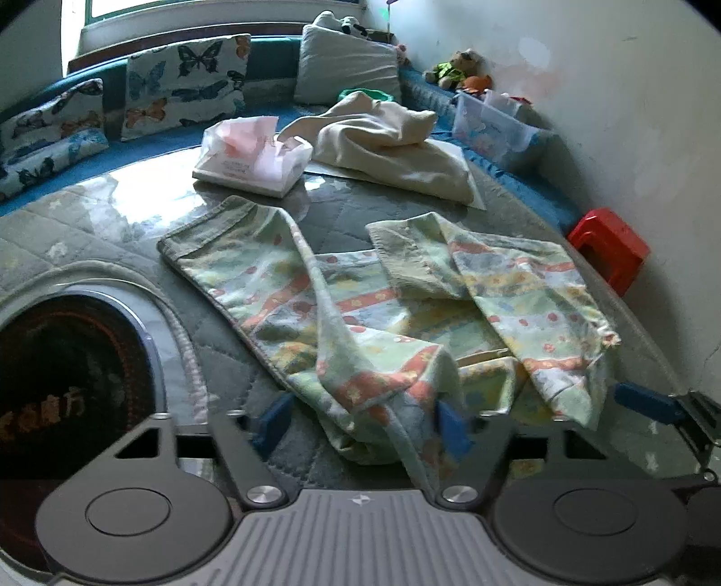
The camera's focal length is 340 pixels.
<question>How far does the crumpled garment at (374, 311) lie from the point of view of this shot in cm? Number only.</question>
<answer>25.4</answer>
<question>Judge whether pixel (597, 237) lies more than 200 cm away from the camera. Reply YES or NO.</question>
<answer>NO</answer>
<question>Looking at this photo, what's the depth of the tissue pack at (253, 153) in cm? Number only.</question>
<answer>30.4</answer>
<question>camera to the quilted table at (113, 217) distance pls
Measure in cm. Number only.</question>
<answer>27.8</answer>
